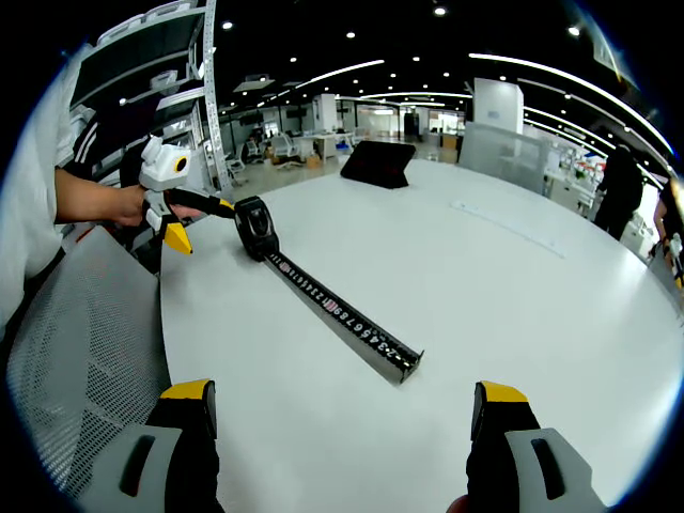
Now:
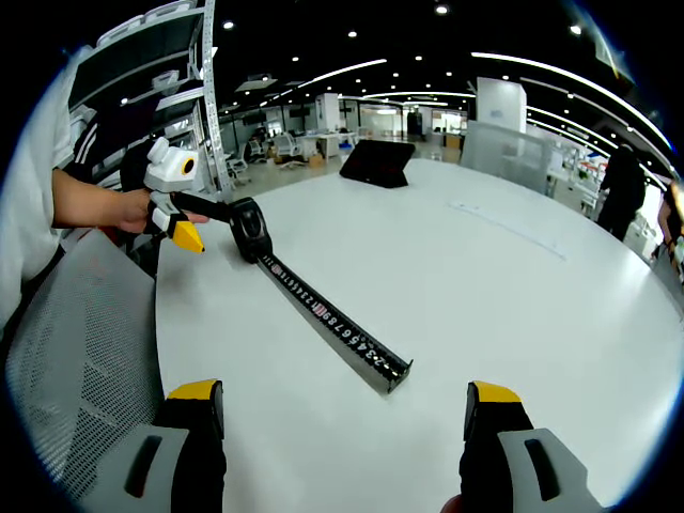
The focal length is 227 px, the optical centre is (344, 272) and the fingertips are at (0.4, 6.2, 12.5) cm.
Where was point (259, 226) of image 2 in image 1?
[266, 224]
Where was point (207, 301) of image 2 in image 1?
[213, 299]
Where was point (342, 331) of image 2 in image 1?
[354, 325]
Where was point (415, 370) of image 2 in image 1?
[425, 360]
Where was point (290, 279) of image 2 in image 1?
[299, 276]
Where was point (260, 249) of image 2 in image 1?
[267, 247]
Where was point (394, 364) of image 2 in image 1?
[405, 355]
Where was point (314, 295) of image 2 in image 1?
[325, 291]
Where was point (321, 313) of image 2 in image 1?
[332, 309]
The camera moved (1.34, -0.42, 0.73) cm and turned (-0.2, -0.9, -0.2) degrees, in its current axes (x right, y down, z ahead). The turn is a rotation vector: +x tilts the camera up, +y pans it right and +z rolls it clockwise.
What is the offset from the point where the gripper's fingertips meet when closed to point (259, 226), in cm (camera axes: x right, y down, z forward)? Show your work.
Same point in image 1: (266, 224)
Lens distortion: too large to triangulate
Estimated depth ≈ 29.4 cm
Right of the camera ≈ -11.9 cm
Down from the camera ≈ -6.4 cm
From the fingertips = (right, down, depth) - fingertips = (-11.9, -6.4, 29.4) - (0.4, 6.2, 12.5) = (-12.3, -12.6, 16.9) cm
Would closing now pinch that exact spot? no
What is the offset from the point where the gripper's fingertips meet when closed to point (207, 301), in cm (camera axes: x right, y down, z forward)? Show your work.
Same point in image 1: (213, 299)
Lens distortion: too large to triangulate
Estimated depth ≈ 25.2 cm
Right of the camera ≈ -17.6 cm
Down from the camera ≈ 3.8 cm
From the fingertips = (right, down, depth) - fingertips = (-17.6, 3.8, 25.2) - (0.4, 6.2, 12.5) = (-18.0, -2.4, 12.7) cm
Would closing now pinch that exact spot? no
